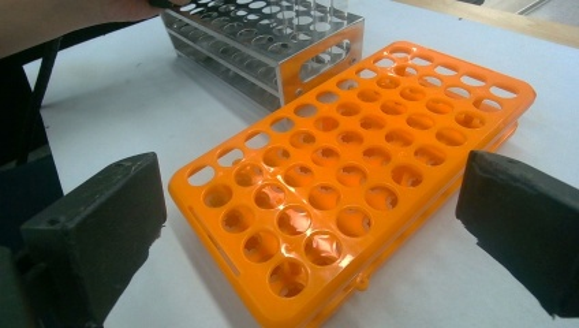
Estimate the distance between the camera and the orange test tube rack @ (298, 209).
16.8 cm

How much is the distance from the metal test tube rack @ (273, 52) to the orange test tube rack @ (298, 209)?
13.7 cm

